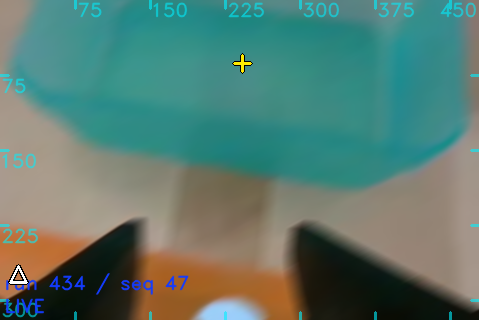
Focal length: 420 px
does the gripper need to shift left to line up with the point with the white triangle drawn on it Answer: yes
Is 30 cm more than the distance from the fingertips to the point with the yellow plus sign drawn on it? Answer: yes
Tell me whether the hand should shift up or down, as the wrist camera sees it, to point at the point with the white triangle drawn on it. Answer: down
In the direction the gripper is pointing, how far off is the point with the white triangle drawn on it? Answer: 4.8 cm
